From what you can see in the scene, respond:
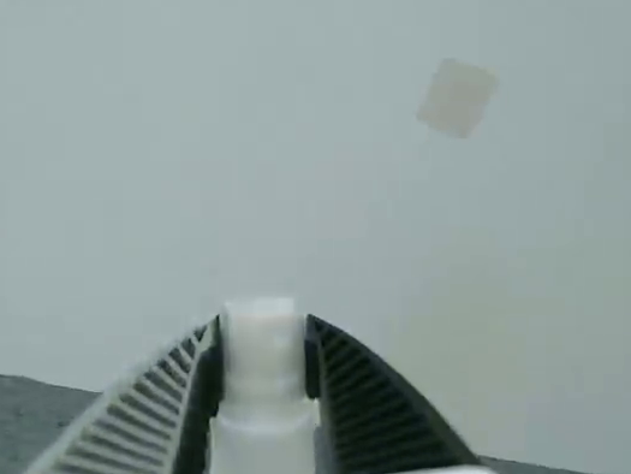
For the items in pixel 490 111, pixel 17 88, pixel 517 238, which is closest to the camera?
pixel 17 88

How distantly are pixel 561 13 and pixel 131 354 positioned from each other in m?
0.531

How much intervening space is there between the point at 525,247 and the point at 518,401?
212 millimetres

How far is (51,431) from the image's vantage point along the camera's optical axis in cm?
48.9

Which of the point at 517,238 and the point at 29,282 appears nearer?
the point at 29,282

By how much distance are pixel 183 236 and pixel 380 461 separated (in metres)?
0.483

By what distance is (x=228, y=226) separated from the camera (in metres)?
0.549

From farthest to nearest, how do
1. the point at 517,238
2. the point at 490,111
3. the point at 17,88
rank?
the point at 517,238 → the point at 490,111 → the point at 17,88

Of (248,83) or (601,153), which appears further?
(601,153)

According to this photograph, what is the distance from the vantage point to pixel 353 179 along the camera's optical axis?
0.549 metres

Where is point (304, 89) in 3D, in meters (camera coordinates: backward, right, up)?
(-0.499, -0.010, 0.135)

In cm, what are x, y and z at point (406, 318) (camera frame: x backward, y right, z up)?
(-62.1, 10.4, -9.3)

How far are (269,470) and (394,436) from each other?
0.054 meters

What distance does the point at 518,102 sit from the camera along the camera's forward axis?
523 millimetres

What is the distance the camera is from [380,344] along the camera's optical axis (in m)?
0.629

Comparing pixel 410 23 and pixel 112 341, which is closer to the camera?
pixel 410 23

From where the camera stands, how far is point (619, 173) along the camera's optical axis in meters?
0.567

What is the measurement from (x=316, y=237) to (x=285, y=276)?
5.4cm

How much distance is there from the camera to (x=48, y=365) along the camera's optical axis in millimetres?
559

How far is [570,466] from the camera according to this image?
73.0 centimetres

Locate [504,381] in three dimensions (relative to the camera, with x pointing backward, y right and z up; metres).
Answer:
(-0.671, 0.229, -0.176)

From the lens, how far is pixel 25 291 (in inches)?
20.98

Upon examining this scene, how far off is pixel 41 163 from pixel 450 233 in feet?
1.350
